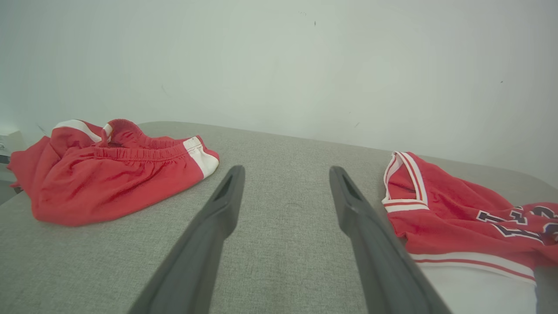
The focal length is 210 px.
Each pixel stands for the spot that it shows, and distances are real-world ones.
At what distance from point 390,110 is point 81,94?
94.3 cm

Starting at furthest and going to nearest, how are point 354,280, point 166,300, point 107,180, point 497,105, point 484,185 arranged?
point 497,105, point 484,185, point 107,180, point 354,280, point 166,300

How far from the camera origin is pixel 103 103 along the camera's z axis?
62.9 cm

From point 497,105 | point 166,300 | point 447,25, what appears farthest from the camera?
point 497,105

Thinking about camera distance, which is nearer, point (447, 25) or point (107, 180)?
point (107, 180)

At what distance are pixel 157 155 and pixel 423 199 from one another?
38.1cm

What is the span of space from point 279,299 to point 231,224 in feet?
0.450

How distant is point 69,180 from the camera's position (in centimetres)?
22.6

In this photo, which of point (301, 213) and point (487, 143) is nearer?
point (301, 213)

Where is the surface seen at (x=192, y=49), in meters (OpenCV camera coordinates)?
(-0.234, -0.318, 0.562)

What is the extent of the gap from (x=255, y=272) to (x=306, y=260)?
54 mm

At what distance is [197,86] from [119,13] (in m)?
0.259

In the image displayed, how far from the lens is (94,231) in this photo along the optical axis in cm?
21.4

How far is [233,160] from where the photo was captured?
1.146 feet

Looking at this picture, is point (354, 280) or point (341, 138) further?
point (341, 138)

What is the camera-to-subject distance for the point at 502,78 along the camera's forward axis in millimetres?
575

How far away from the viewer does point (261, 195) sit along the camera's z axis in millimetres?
284

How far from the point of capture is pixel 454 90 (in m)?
0.595

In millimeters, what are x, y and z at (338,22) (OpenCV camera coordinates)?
(153, -371, 529)

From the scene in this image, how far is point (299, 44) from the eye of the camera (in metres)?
0.555

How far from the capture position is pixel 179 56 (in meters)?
0.569

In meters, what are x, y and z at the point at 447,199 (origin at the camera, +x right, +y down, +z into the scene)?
(0.235, 0.045, 0.287)
